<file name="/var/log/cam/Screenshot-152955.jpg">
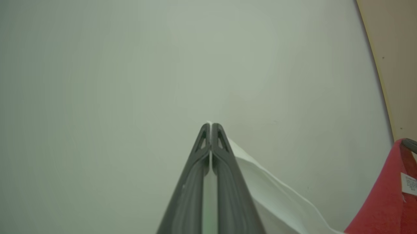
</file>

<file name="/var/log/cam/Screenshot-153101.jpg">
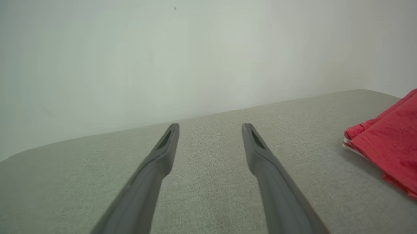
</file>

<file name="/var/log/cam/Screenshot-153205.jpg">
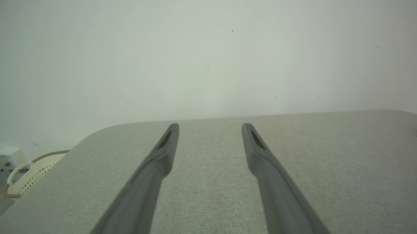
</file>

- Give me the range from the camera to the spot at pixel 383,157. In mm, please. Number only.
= 268
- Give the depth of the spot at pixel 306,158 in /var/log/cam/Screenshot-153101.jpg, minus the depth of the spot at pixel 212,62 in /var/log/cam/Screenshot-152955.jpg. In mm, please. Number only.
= -308
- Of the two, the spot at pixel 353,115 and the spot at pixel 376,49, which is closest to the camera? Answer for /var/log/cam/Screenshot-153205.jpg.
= spot at pixel 353,115
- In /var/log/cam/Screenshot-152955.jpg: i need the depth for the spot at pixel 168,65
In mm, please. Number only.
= 489
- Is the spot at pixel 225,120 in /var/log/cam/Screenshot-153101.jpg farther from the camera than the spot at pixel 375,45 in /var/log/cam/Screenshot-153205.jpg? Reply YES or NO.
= NO
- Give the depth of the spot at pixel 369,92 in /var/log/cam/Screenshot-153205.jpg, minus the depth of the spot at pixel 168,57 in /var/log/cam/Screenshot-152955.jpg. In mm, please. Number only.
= 124
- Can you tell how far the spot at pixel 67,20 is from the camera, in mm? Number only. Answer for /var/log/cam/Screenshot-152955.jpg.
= 420
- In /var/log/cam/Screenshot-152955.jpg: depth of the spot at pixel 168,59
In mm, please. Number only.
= 491
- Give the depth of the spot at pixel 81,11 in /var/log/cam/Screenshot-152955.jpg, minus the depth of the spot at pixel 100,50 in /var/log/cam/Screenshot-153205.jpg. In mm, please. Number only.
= -94
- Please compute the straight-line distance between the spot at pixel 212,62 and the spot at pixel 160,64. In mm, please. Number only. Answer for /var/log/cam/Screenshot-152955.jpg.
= 167
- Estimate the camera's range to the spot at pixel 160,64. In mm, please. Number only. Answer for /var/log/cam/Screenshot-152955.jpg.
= 484
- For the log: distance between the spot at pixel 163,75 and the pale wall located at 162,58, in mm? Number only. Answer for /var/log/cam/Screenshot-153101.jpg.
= 49
